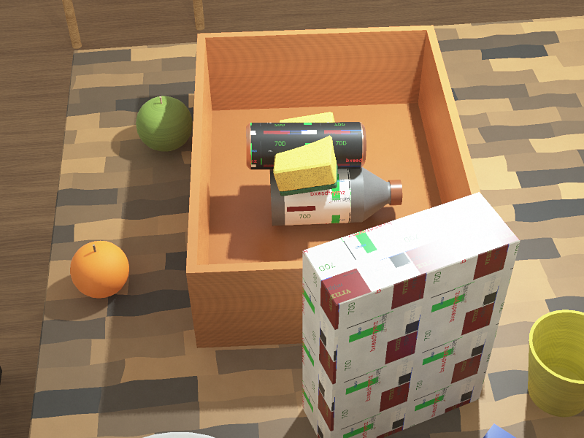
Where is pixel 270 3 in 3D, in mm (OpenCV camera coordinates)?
(-69, -695, 2833)

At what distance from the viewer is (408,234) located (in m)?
0.712

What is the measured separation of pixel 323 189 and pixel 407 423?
26.9 centimetres

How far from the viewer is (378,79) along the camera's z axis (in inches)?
45.91

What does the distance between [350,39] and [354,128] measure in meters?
0.186

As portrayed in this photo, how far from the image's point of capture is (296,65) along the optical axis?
114.4 cm

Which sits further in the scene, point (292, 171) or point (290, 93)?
point (290, 93)

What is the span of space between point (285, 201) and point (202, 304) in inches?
7.11

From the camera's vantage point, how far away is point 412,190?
1.078 m

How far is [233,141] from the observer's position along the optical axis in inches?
45.13

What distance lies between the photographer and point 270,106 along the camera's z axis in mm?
1190

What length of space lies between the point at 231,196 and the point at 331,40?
0.238m

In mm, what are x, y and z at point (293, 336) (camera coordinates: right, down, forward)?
(2, 123, 915)

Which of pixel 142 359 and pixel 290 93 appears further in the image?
pixel 290 93

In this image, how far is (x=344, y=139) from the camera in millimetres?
978

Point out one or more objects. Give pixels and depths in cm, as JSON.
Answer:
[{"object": "sponge", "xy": [307, 163], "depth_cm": 95.0}, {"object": "can", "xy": [302, 135], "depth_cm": 97.7}]

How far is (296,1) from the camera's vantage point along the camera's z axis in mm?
2837

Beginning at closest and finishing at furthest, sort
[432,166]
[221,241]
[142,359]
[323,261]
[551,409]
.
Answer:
[323,261] → [551,409] → [142,359] → [221,241] → [432,166]
